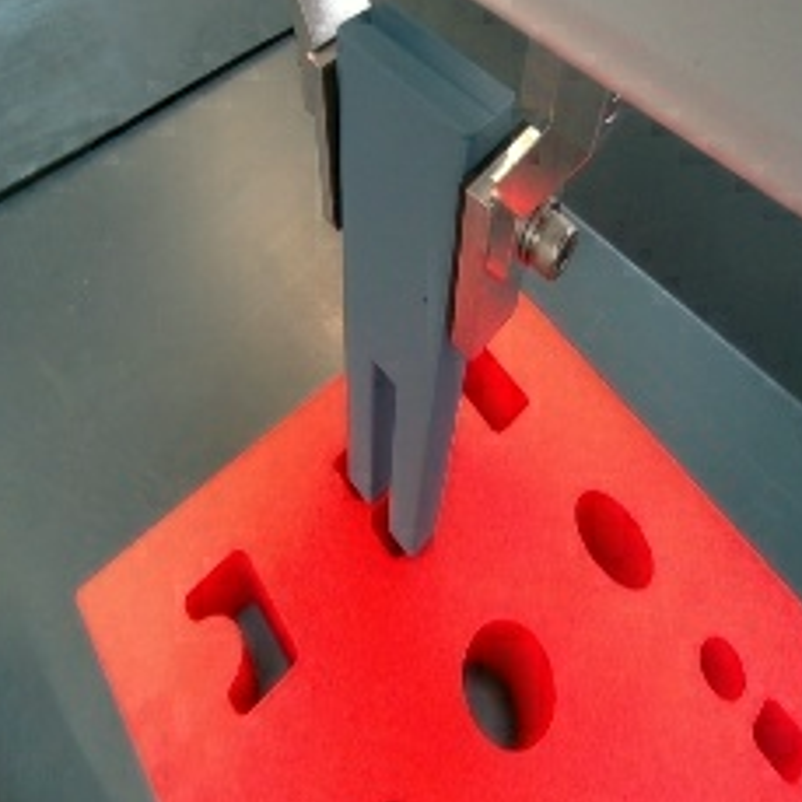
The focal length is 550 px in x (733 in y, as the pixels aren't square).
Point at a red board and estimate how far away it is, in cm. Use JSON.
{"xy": [646, 656], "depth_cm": 21.4}
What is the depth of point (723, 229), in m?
0.34
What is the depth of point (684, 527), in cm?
24.1
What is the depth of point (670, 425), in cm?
32.7
